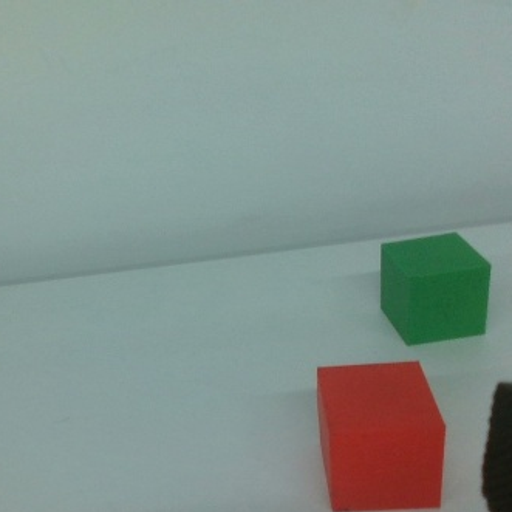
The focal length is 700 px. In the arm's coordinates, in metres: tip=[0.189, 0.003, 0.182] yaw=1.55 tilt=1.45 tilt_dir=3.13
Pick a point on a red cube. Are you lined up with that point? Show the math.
Red cube: at (381, 436)
Where the gripper would land if lowered straight down: below the image
Gap right in the image ≈ 0.070 m
Gap up in the image ≈ 0.140 m
Image right, in the arm's axes = (cos(yaw), sin(yaw)) = (cos(1.55), sin(1.55)) = (0.021, 1.000)
Image up, in the arm's axes = (-sin(yaw), cos(yaw)) = (-1.000, 0.021)
Move = gap right · image right + gap up · image up = 0.070 · (0.021, 1.000) + 0.140 · (-1.000, 0.021) = (-0.139, 0.073) m
Target = tip + move = (0.189, 0.003) + (-0.139, 0.073) = (0.050, 0.076) m
Length of the move = √((-0.139)² + 0.073²) = 0.157 m
Lined up (within 0.02 m)? 0.157 ≥ 0.02, so no
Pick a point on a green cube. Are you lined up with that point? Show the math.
Green cube: at (435, 286)
Where the gripper would land if lowered straight down: below the image
Gap right in the image ≈ 0.137 m
Gap up in the image ≈ 0.276 m
Image right, in the arm's axes = (cos(yaw), sin(yaw)) = (cos(1.55), sin(1.55)) = (0.021, 1.000)
Image up, in the arm's axes = (-sin(yaw), cos(yaw)) = (-1.000, 0.021)
Move = gap right · image right + gap up · image up = 0.137 · (0.021, 1.000) + 0.276 · (-1.000, 0.021) = (-0.273, 0.143) m
Target = tip + move = (0.189, 0.003) + (-0.273, 0.143) = (-0.084, 0.146) m
Length of the move = √((-0.273)² + 0.143²) = 0.308 m
Lined up (within 0.02 m)? 0.308 ≥ 0.02, so no
